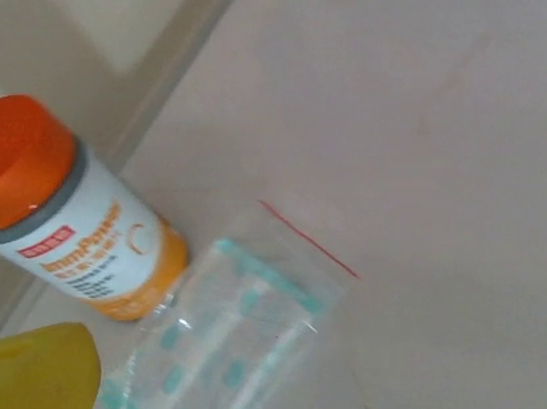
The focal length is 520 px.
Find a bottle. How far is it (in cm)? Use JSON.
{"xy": [9, 176], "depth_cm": 17.5}
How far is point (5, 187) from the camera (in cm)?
17.5
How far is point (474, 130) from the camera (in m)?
0.265
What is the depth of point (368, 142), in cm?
28.0
